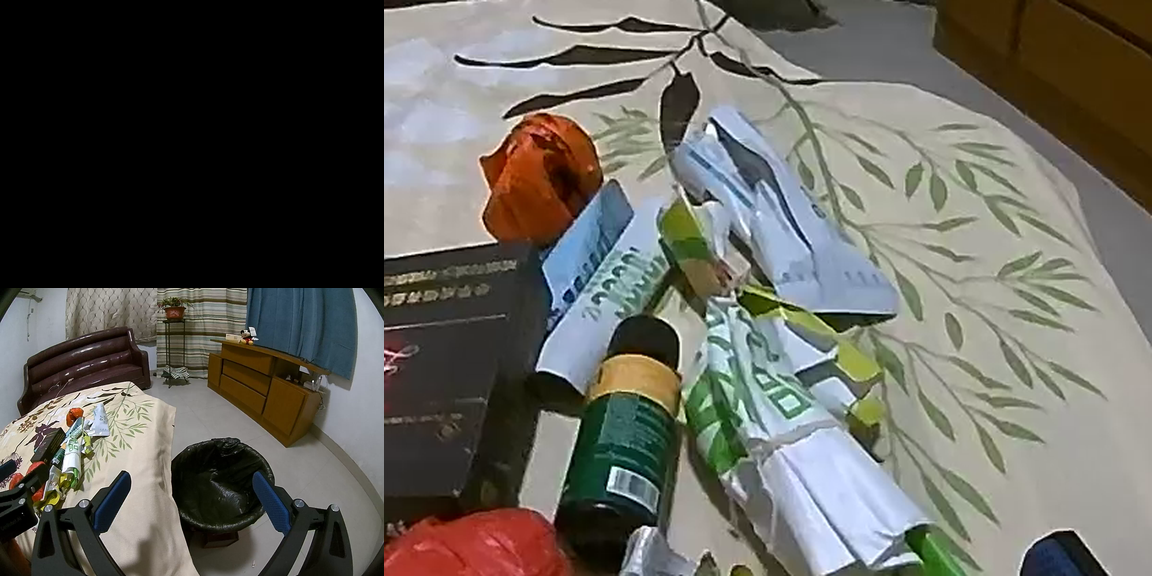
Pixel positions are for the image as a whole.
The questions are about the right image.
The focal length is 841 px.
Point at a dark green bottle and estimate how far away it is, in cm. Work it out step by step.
Pixel: (625, 441)
Edge pixels: (577, 434), (679, 456)
Size in pixels = √((679 − 577)² + (456 − 434)²) = 104 px
Real size ≈ 2.5 cm
Depth = focal length × real size / size in pixels = 841 × 2.5 / 104 = 20.2 cm
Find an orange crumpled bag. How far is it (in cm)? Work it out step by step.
Pixel: (540, 172)
Edge pixels: (497, 146), (576, 217)
Size in pixels = √((576 − 497)² + (217 − 146)²) = 106 px
Real size ≈ 3.6 cm
Depth = focal length × real size / size in pixels = 841 × 3.6 / 106 = 28.6 cm
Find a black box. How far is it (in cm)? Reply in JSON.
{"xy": [407, 398], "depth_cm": 19.4}
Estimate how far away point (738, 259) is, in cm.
28.5
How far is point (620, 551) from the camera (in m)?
0.184
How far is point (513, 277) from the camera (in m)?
0.221
